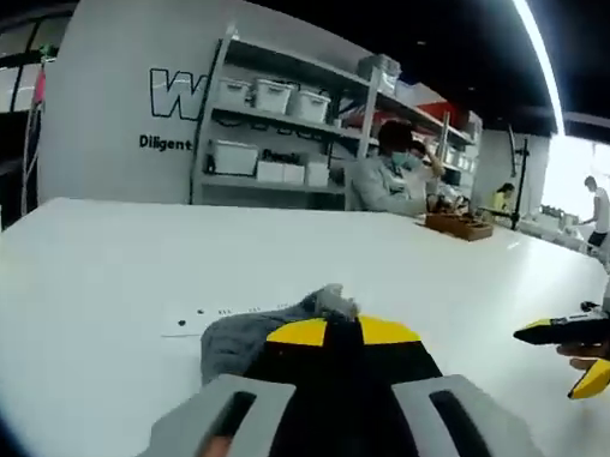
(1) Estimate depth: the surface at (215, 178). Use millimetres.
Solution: 1870 mm.
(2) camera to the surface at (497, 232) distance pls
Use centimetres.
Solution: 122.2 cm.
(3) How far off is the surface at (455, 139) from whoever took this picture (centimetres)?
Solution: 375.2 cm.
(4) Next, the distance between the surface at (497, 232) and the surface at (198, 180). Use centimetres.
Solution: 210.9 cm.
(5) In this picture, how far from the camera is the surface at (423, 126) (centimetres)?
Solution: 346.4 cm.
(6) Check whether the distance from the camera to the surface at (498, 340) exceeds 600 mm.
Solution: No.
